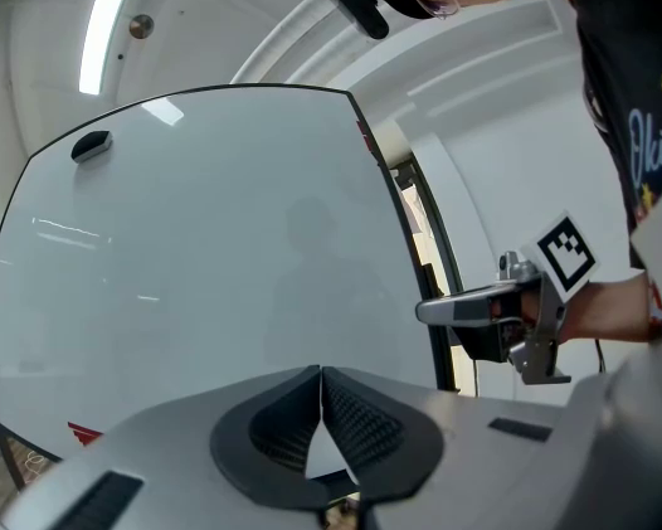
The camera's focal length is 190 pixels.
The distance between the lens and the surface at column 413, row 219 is 16 in.
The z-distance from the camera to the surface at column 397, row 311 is 12 in.
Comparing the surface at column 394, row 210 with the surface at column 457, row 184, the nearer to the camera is the surface at column 394, row 210.
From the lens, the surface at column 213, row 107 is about 12 in away.
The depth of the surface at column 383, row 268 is 13 in.
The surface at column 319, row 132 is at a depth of 15 in.
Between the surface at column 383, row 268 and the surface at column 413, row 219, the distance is 6 in.
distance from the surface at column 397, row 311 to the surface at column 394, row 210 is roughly 8 in
